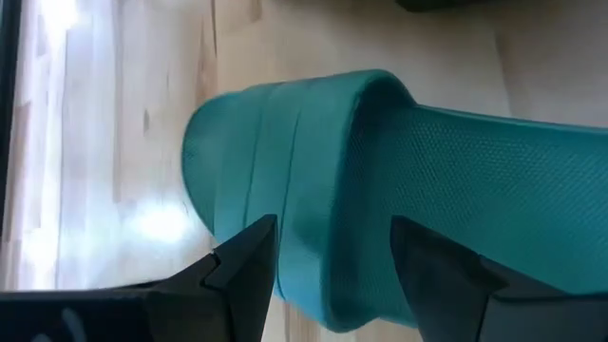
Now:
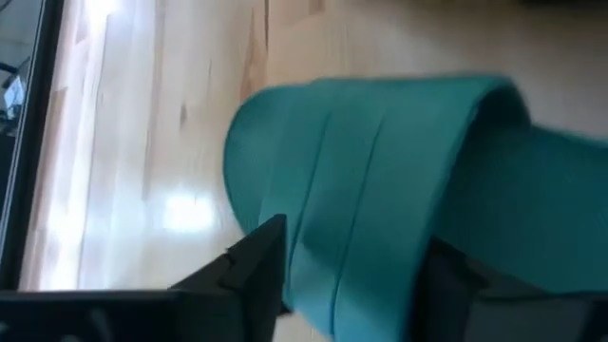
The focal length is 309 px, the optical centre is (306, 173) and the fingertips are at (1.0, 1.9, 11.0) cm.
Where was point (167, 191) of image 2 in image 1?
[136, 194]
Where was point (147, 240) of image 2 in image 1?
[121, 243]
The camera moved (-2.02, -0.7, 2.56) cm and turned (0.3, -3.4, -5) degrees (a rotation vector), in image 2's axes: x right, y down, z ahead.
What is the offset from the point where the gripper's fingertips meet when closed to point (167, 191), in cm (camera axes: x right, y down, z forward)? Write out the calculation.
Match in image 1: (136, 194)
Lens distortion: small, but the parallax is too slight for a reliable depth
Depth by eye ≈ 26.8 cm
Right of the camera = (x - centre x) × depth / focal length = (167 - 306) × 26.8 / 309 = -12.1 cm
Down from the camera = (y - centre y) × depth / focal length = (191 - 173) × 26.8 / 309 = 1.6 cm
Offset = (right, down, depth) - fingertips = (-12.1, 1.6, 26.8) - (1.0, 1.9, 11.0) = (-13.1, -0.3, 15.8) cm
Between the fingers? no
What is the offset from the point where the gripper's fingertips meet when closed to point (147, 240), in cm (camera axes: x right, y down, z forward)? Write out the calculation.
Match in image 1: (121, 243)
Lens distortion: small
Without the rotation = (121, 243) rotated by (-0.3, 3.4, 5) degrees = (140, 227)
Shift in y = 227 - 240 = -13 px
Pixels from centre = 227 - 173 = 54 px
Depth = (focal length × move down - pixels from centre × move ahead) / shift = (309 × (-0.7) - 54 × 2.56) / (-13) = (-216.3 - 138.24) / (-13) = -354.54 / (-13) = 27.3 cm
Right of the camera = (x - centre x) × depth / focal length = (147 - 306) × 27.3 / 309 = -14.0 cm
Down from the camera = (y - centre y) × depth / focal length = (240 - 173) × 27.3 / 309 = 5.9 cm
Offset = (right, down, depth) - fingertips = (-14.0, 5.9, 27.3) - (1.0, 1.9, 11.0) = (-15.0, 4.0, 16.3) cm
Between the fingers? no
